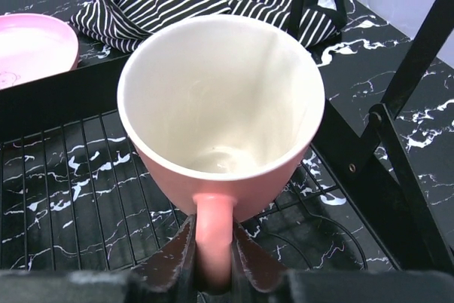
the mug axial distance ahead of gripper: 6 centimeters
Euclidean distance to the striped black-white cloth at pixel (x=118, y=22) from fingertips: 28 centimeters
the pink round plate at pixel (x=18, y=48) distance from viewpoint: 36 centimeters
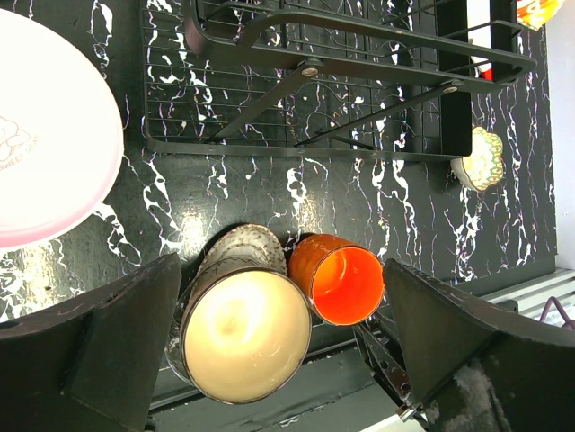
the orange cup axial distance ahead of gripper: 15 centimeters
